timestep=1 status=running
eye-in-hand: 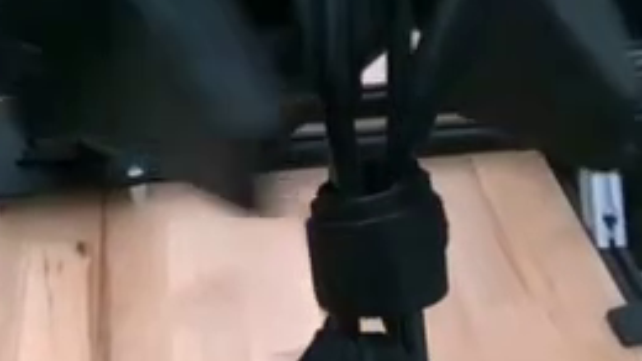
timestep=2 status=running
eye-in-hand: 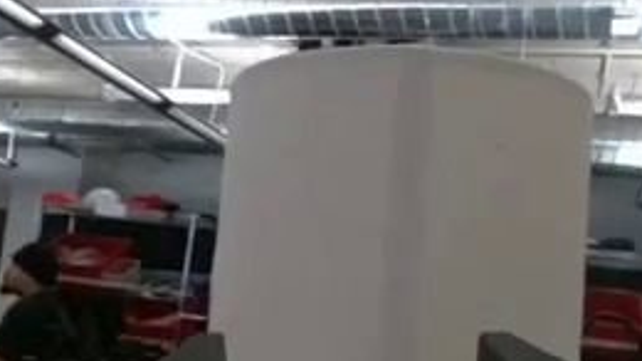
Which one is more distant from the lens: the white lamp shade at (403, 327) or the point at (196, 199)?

The point at (196, 199) is the farther one.

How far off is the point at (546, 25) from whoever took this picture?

3.826 metres.

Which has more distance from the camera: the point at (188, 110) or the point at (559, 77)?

The point at (188, 110) is the farther one.

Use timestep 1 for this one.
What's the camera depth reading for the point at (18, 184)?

I'd say 0.557 metres.

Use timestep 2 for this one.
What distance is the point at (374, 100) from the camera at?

The point at (374, 100) sits about 0.284 metres away.

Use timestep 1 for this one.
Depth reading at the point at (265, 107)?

I'd estimate 0.098 metres.

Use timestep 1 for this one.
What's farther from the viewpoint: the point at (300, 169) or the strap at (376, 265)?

I'd go with the point at (300, 169).

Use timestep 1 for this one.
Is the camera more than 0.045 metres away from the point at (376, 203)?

Yes

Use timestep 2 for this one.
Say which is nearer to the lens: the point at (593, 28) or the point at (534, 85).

The point at (534, 85) is the nearer one.

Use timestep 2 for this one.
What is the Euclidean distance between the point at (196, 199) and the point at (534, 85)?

Around 5.043 metres.

